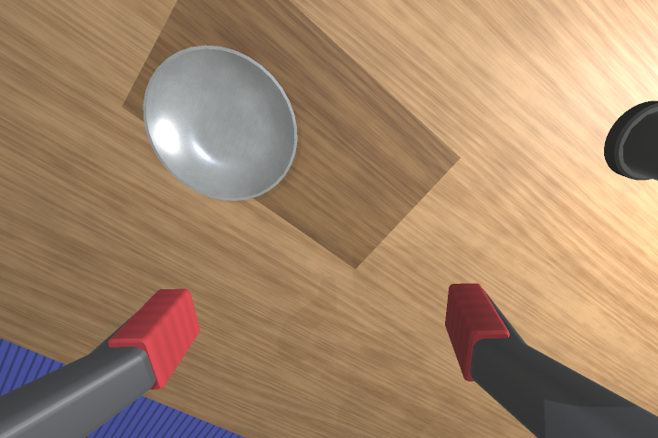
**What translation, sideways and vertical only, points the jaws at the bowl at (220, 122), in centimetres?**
left by 14.8 cm; up by 1.3 cm

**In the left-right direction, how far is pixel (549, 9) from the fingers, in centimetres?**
right by 20.7 cm

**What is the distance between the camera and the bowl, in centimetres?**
roughly 36.4 cm

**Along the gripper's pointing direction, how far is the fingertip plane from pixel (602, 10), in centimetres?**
roughly 32.1 cm

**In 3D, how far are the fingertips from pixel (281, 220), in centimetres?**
roughly 35.4 cm

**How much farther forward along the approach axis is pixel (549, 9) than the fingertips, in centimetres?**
roughly 32.1 cm

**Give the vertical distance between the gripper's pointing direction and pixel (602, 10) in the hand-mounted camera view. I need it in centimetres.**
up by 12.4 cm

